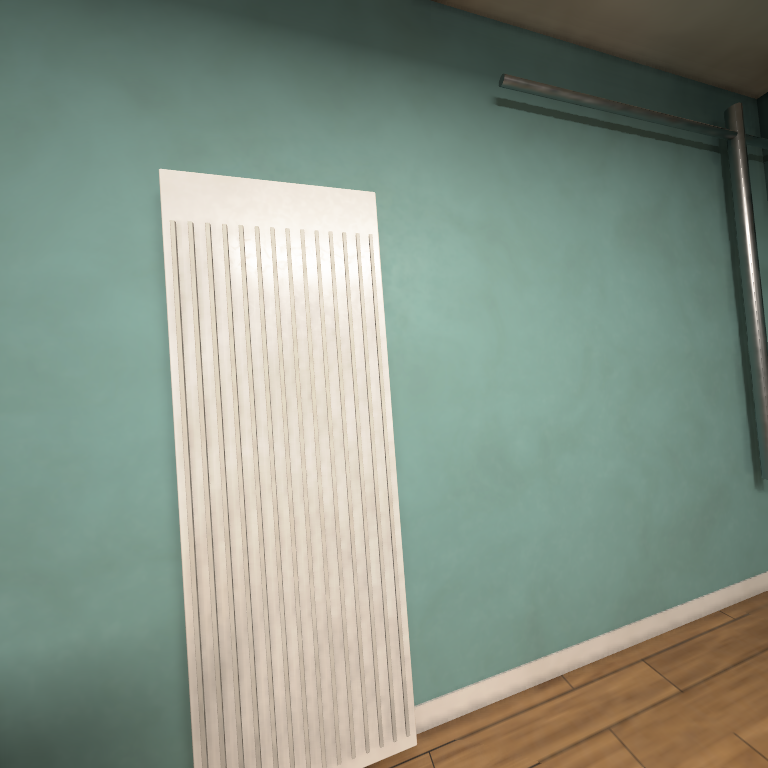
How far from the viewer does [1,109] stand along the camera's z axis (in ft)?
2.470

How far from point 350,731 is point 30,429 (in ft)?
4.078

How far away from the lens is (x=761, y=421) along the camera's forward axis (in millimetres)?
1399

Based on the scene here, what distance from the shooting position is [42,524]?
74.0cm

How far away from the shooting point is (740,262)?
143.6 centimetres

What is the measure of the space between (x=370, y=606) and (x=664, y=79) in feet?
8.958

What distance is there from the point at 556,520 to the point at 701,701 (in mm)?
724

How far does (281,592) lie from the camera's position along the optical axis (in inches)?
31.58

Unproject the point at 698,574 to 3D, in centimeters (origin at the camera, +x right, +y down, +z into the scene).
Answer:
(150.7, 91.3, 134.2)

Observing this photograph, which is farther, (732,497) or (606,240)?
(732,497)

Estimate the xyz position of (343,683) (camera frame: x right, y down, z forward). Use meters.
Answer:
(-0.122, 0.902, 0.843)

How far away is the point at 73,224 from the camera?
78.3 cm

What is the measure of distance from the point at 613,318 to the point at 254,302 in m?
1.493

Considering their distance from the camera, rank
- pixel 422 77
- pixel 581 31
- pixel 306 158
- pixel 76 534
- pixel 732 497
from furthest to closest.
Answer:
1. pixel 732 497
2. pixel 581 31
3. pixel 422 77
4. pixel 306 158
5. pixel 76 534

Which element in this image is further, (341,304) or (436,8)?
(436,8)

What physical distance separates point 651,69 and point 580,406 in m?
1.754

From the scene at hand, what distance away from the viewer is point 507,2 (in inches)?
44.17

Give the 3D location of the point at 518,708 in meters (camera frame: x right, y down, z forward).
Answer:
(0.488, 1.178, 1.016)

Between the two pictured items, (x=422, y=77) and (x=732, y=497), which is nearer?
(x=422, y=77)

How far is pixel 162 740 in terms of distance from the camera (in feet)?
2.579

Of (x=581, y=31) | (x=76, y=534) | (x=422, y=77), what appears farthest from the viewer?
(x=581, y=31)

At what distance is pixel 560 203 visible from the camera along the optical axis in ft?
4.007

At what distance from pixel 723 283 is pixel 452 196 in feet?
5.192
